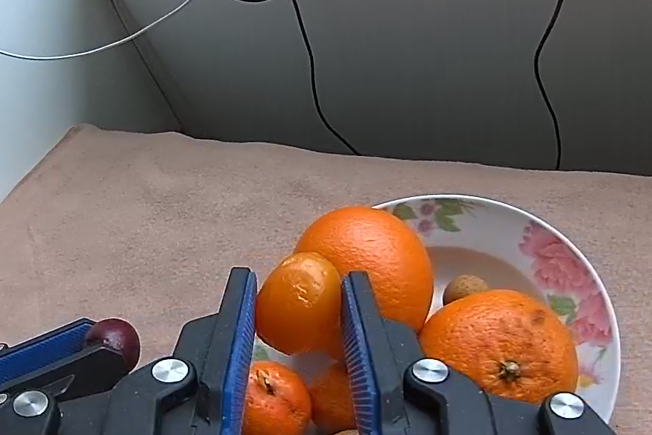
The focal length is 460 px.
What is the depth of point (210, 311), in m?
0.273
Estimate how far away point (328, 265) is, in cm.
12.3
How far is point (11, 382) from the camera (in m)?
0.124
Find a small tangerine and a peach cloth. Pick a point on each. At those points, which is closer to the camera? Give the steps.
Small tangerine: at (298, 304), depth ~ 11.4 cm
Peach cloth: at (142, 233), depth ~ 34.4 cm
Depths: 11.4 < 34.4
Closer to the camera: small tangerine
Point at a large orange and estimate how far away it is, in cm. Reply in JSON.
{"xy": [375, 255], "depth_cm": 17.4}
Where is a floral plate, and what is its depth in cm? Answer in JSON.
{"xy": [588, 285], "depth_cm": 17.5}
